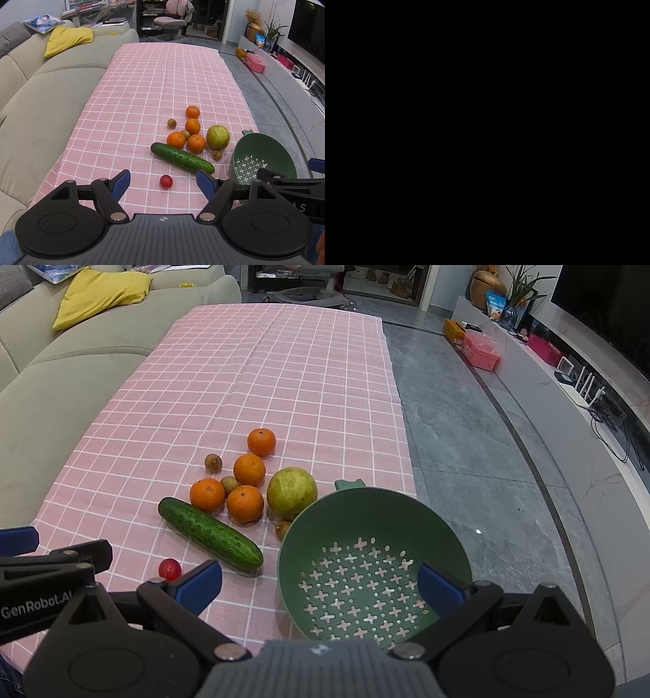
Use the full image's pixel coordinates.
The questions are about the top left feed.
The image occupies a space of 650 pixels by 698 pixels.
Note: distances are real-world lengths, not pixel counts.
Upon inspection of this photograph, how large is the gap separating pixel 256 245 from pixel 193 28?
4132mm

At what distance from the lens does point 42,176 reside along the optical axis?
31.7 cm

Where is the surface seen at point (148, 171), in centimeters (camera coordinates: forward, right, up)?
(34.8, -3.6, -8.2)

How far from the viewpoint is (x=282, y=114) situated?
114.8 cm

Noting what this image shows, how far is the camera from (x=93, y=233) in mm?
45

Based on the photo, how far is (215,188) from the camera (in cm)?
10.0

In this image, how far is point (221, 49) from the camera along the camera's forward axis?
212.7 cm

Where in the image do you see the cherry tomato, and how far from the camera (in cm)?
(166,181), 31.4 cm

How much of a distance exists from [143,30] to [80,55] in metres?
1.943

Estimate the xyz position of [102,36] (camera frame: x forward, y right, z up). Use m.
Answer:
(1.042, -0.530, 0.867)

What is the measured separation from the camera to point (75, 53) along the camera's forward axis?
80.4 cm

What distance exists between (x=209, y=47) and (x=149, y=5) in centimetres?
134.4

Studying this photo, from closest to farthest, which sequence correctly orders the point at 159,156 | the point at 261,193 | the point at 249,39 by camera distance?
the point at 261,193 < the point at 159,156 < the point at 249,39

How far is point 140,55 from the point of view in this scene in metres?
0.760

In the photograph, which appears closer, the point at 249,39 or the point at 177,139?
the point at 177,139

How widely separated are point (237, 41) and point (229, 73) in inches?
98.45

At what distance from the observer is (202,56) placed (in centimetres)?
80.0

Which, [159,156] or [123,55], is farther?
[123,55]
